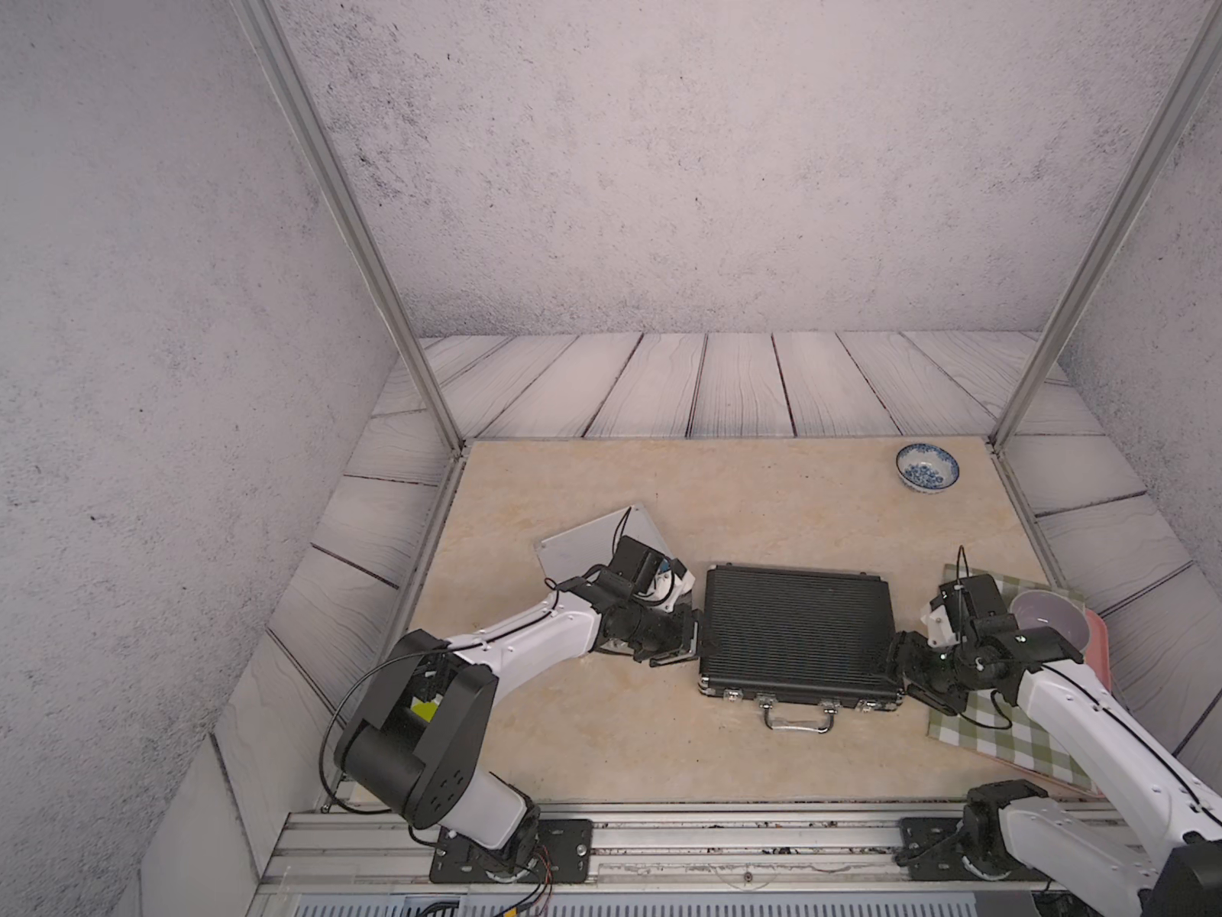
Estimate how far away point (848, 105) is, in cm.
80.0
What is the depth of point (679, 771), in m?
0.82
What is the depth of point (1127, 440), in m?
0.91
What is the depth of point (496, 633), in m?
0.53
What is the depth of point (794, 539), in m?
1.07
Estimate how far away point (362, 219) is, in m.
0.90
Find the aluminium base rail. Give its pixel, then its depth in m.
(562, 854), 0.740 m
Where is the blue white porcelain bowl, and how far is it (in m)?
(929, 469), 1.157 m
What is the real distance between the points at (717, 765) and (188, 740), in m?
0.62
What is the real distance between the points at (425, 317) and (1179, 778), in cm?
117.8
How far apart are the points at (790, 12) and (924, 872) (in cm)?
109.0
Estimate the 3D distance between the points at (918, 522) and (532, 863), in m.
0.83
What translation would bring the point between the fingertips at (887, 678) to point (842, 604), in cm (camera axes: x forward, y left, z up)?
9.3, 4.1, 8.7
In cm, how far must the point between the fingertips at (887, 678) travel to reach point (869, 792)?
15.4
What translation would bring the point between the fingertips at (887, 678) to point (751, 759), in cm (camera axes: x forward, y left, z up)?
-0.4, 19.5, -11.5
